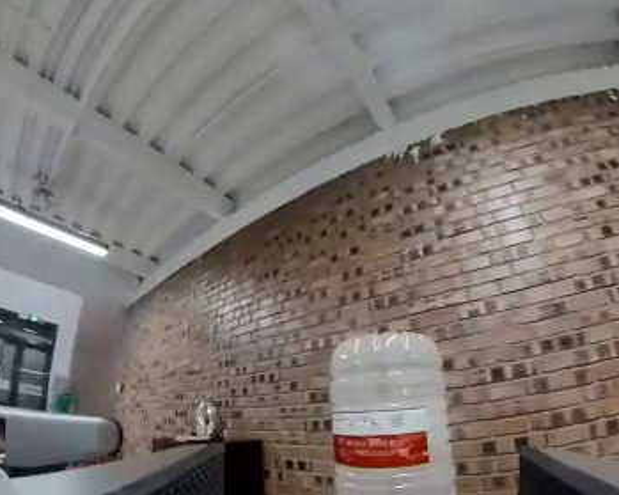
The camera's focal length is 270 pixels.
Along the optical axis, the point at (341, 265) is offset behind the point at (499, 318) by 0.53 m.
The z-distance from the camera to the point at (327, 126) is 1.81 m.
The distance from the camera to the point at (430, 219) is 1.10 m.
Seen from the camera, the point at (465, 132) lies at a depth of 1.23 m.
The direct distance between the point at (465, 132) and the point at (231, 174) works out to 1.64 m.
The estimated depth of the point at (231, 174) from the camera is 2.13 m.
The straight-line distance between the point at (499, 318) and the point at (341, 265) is 0.74 m.
